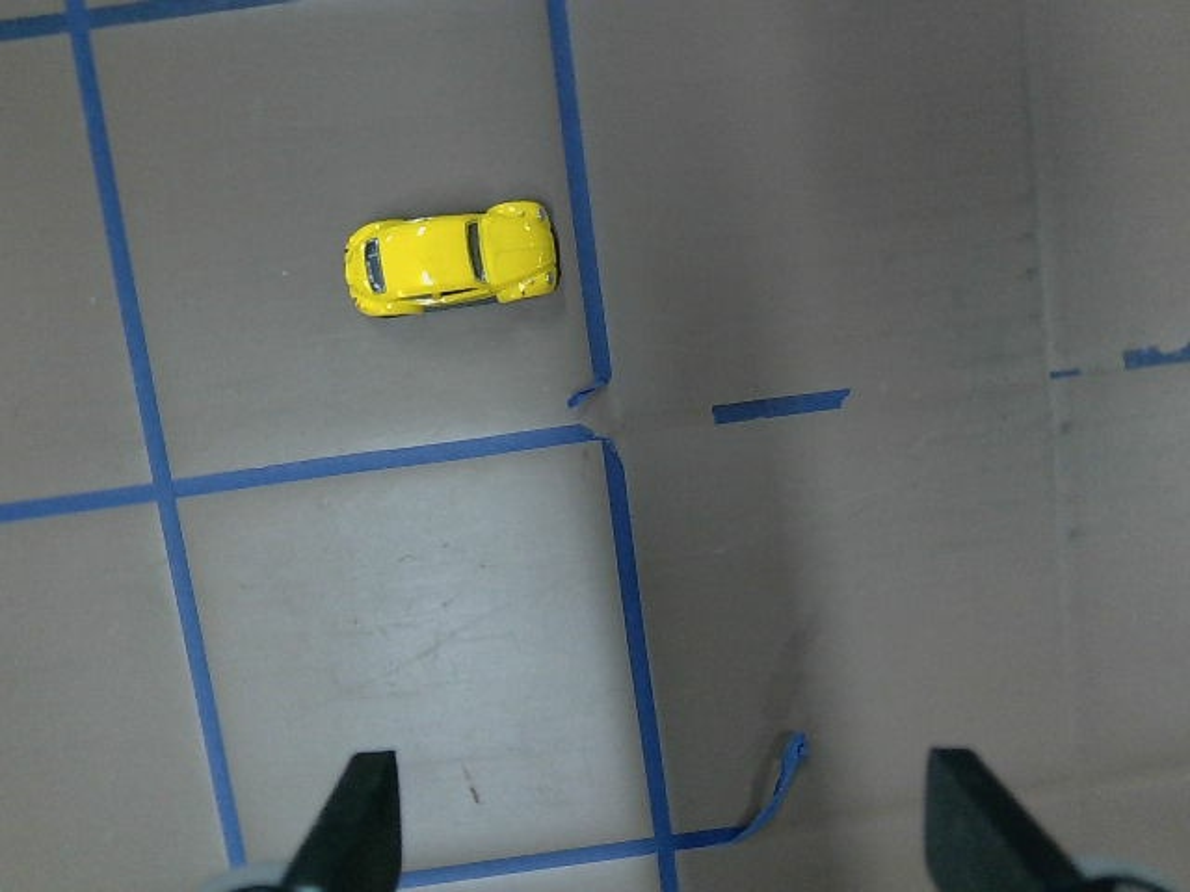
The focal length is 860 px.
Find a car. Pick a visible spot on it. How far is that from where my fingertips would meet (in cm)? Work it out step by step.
Where the fingertips would meet: at (666, 758), depth: about 16.0 cm
Car: at (406, 268), depth: about 41.9 cm
Forward = object depth - fingertip depth = 41.9 - 16.0 = 25.9 cm
Right of the fingertips: about -10.8 cm
Down from the fingertips: about -14.5 cm
Total distance = sqrt(forward^2 + right^2 + down^2) = sqrt(25.9^2 + (-10.8)^2 + (-14.5)^2) = 31.6 cm
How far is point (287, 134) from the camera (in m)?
0.446
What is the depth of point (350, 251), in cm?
43.4
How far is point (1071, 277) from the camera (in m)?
0.459
